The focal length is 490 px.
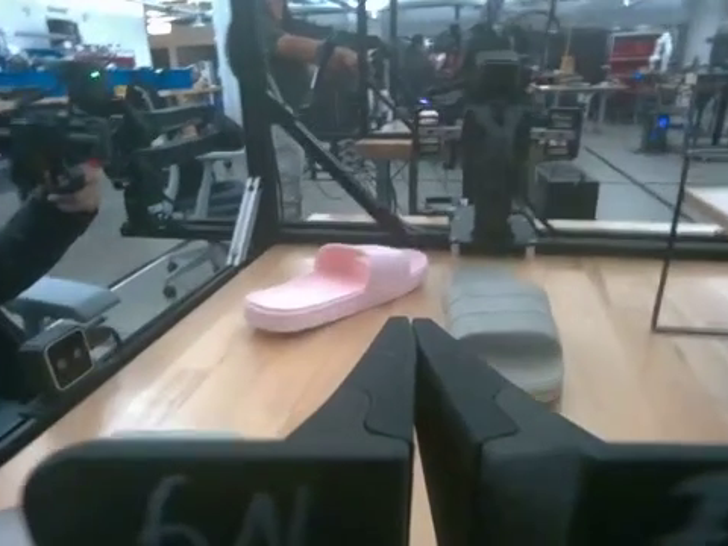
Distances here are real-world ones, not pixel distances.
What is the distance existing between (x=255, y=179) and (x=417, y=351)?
730 mm

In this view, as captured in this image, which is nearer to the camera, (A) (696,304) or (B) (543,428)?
(B) (543,428)

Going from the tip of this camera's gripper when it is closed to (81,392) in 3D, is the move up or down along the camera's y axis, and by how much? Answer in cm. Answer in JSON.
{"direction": "down", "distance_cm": 8.7}

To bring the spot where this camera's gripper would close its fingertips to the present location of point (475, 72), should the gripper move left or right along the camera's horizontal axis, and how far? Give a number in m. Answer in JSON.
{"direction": "right", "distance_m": 0.120}

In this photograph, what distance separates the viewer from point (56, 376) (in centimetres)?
40.7

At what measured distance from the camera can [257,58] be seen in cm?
71.2

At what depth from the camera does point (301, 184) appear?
0.88 meters

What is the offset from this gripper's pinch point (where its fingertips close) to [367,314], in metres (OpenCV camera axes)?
(-0.006, 0.030, 0.452)

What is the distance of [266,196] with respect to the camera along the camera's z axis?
0.79m

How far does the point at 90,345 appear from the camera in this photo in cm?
44.9

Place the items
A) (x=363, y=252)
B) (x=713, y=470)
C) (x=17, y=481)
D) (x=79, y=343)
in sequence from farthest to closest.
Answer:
(x=363, y=252)
(x=79, y=343)
(x=17, y=481)
(x=713, y=470)

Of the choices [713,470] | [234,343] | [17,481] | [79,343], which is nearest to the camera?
[713,470]

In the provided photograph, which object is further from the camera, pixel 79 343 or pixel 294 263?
pixel 294 263

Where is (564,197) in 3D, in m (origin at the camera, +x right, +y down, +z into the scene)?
(0.972, -0.364, 2.358)

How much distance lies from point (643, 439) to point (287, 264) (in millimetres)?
509

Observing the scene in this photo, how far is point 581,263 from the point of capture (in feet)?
2.26

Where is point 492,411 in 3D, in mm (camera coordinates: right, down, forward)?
(17, 19, 67)

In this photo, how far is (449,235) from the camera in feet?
2.45

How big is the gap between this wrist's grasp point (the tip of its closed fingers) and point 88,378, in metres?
0.43

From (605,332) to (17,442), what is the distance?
0.54 meters

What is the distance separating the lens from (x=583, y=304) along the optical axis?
1.855 ft

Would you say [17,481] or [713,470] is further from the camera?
[17,481]

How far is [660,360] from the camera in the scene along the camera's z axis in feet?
1.48

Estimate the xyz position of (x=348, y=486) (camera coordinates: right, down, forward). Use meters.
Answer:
(-0.001, 0.015, 0.034)

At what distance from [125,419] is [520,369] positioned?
32.7 cm

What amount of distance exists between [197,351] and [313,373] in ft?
0.43

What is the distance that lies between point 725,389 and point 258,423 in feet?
1.27
